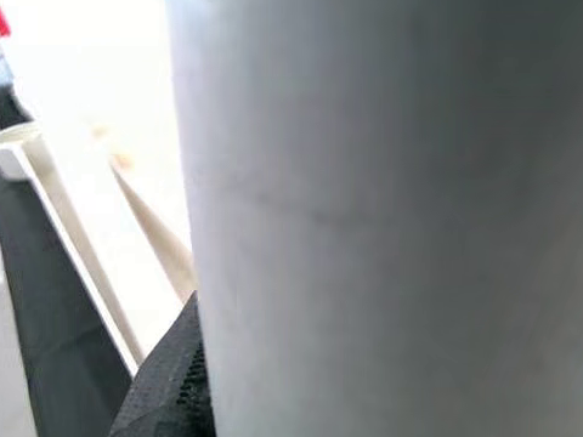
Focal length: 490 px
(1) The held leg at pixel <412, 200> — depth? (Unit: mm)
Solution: 44
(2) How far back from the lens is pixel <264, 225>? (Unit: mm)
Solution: 51
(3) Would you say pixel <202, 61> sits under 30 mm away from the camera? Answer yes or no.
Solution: No.
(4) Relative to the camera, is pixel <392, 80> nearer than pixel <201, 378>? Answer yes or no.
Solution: Yes.
